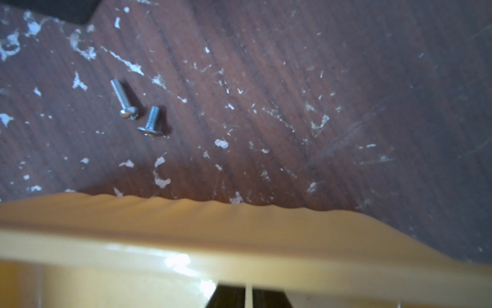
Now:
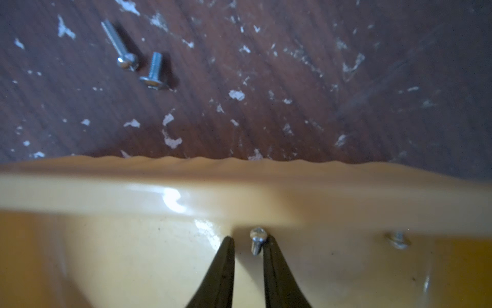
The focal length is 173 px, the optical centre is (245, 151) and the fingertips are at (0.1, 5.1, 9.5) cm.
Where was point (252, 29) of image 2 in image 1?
[236, 91]
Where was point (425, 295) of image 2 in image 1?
out of view
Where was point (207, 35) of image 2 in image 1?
[198, 94]
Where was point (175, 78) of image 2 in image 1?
[169, 127]
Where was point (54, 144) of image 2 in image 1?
[52, 179]
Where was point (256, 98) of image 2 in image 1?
[238, 147]
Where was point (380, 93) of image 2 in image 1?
[343, 148]
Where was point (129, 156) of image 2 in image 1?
[121, 194]
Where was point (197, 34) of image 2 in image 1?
[190, 93]
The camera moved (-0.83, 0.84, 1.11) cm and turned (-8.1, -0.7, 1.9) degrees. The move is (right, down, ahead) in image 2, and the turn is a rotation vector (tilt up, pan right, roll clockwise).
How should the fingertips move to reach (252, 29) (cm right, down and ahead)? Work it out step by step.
Same point in image 1: (236, 91)
Lens distortion: small, but non-square pixels can throw off triangulation
Depth by eye ~ 7.9 cm
Right of the camera ~ 0.3 cm
Down from the camera ~ -5.2 cm
Offset = (right, down, depth) - fingertips = (0.3, -5.2, 7.9) - (0.1, 5.1, 9.5) = (0.2, -10.3, -1.6) cm
If I closed now, would that point be between the fingertips? no
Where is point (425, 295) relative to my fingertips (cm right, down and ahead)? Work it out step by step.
Same point in image 1: out of view, so can't triangulate
Depth by eye ~ 9.0 cm
Right of the camera ~ 9.4 cm
Down from the camera ~ 7.0 cm
Offset = (right, down, depth) - fingertips = (9.4, 7.0, 9.0) - (0.1, 5.1, 9.5) = (9.3, 1.9, -0.5) cm
If I closed now, would that point be between the fingertips? no
